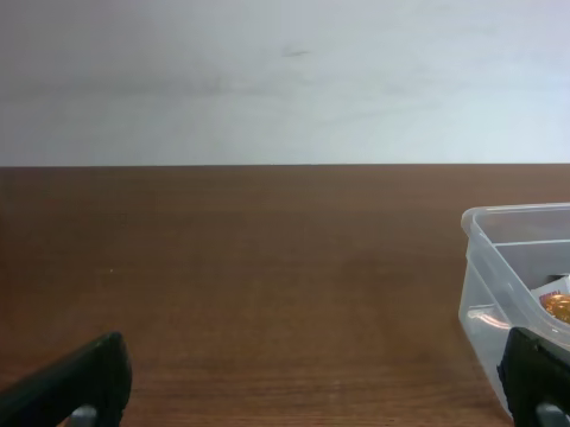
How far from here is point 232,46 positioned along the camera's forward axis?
548mm

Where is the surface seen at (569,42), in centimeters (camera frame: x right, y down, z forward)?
(39.9, -24.2, 50.3)

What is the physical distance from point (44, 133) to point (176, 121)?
21.2 centimetres

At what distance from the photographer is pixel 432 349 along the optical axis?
293 millimetres

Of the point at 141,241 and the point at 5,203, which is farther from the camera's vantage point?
the point at 5,203

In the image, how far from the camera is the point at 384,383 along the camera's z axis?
0.271 metres

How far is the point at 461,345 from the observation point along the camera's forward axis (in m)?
0.294

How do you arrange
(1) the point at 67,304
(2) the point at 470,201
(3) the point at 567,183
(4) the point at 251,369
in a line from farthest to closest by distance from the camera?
(3) the point at 567,183 → (2) the point at 470,201 → (1) the point at 67,304 → (4) the point at 251,369

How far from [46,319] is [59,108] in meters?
0.389

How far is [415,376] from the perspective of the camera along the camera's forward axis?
0.897 feet

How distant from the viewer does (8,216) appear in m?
0.518

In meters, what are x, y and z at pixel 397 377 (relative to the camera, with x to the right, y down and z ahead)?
(0.082, 0.120, 0.274)

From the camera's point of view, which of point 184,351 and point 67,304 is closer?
point 184,351

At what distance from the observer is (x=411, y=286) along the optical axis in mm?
358

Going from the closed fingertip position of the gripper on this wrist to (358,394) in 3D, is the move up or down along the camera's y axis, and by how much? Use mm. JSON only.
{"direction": "down", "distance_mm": 93}

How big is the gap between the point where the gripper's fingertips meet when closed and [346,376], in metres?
0.206

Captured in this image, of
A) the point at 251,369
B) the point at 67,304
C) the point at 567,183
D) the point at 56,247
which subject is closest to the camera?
the point at 251,369

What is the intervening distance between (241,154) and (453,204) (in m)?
0.330

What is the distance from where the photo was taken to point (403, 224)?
45.3cm

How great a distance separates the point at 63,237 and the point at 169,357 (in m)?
0.244

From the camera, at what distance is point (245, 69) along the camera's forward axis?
0.562m

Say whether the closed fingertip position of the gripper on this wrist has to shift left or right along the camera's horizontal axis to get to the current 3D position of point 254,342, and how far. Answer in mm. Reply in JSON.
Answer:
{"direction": "left", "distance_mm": 31}

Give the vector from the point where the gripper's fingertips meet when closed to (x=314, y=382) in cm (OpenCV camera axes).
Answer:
(1.4, 8.8, 18.1)

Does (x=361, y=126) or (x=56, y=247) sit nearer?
(x=56, y=247)

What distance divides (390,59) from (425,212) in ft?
0.753

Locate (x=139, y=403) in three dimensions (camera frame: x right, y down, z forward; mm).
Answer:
(-99, 131, 273)

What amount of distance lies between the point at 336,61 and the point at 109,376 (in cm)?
53.4
